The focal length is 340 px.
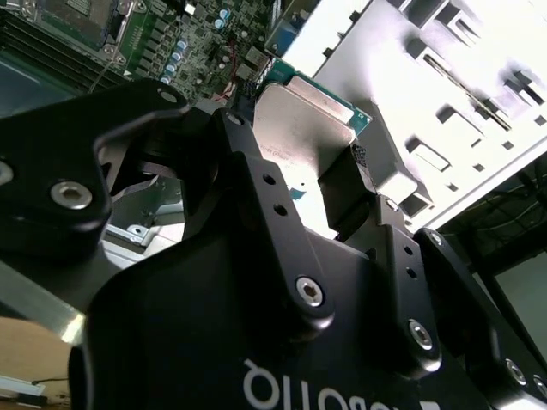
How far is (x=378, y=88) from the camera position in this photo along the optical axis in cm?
36.2

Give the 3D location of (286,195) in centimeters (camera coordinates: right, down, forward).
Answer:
(0.3, -0.2, 9.0)

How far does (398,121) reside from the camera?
388 millimetres

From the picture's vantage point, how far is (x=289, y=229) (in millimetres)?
80

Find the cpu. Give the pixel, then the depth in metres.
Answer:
(300, 119), 0.147 metres

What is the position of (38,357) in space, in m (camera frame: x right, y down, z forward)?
(-0.768, 0.497, 1.094)

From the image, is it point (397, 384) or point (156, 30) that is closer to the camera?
point (397, 384)

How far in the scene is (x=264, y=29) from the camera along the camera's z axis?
0.316m

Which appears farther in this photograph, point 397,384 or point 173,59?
point 173,59

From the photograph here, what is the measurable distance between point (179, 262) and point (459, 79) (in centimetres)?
38.6

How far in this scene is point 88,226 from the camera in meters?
0.061

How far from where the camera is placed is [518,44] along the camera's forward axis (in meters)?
0.334

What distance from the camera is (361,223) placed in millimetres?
129

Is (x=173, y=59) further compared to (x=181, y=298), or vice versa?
(x=173, y=59)

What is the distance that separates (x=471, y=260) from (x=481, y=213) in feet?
0.749

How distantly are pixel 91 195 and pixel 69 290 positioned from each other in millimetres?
18

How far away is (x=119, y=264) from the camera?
2.74 inches

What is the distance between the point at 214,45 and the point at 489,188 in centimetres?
39.6
